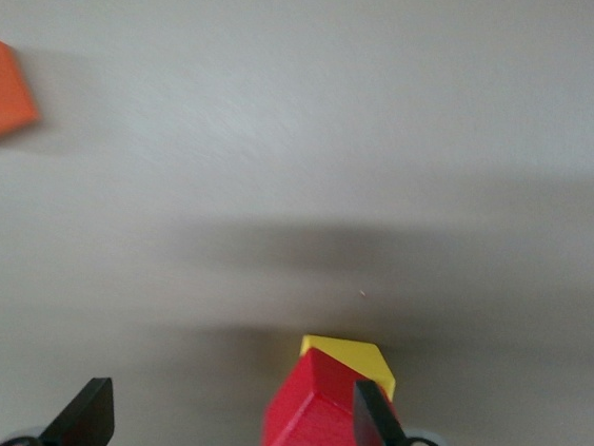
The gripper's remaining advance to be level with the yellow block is 0.088 meters.
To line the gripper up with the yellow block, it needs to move 0.075 meters right.
